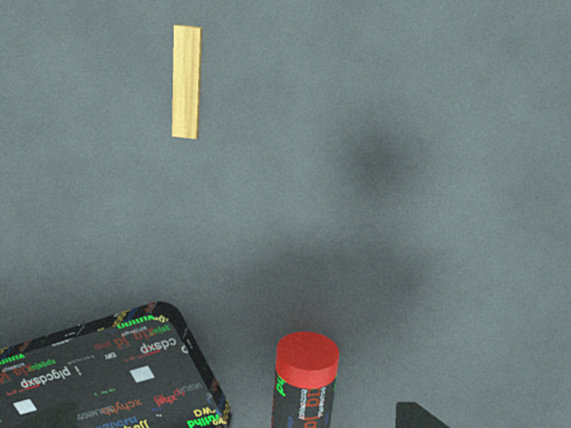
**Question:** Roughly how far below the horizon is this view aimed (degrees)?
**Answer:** roughly 66°

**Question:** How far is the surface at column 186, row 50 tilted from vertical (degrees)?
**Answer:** roughly 90°

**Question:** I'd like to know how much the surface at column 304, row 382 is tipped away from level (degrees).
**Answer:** roughly 1°

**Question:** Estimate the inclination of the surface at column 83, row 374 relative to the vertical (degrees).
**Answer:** roughly 90°

